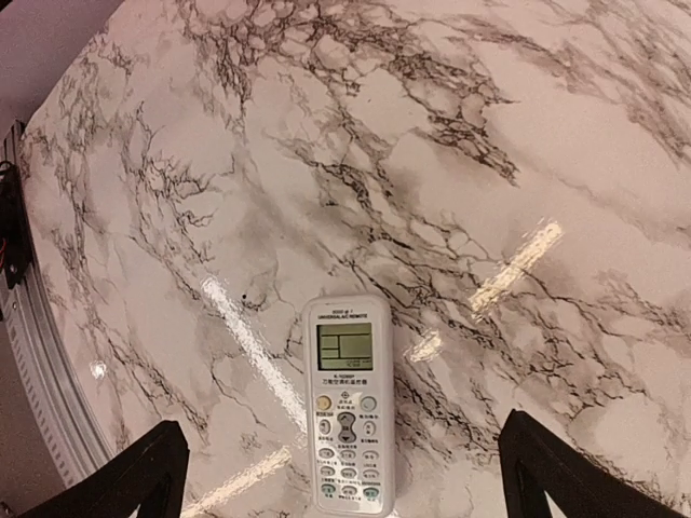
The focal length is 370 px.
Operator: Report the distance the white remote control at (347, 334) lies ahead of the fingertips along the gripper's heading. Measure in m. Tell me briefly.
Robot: Still 0.10 meters.
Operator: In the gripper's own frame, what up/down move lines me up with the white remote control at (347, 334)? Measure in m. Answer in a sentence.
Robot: Go 0.04 meters down.
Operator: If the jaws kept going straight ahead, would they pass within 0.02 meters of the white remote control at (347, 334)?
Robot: No.
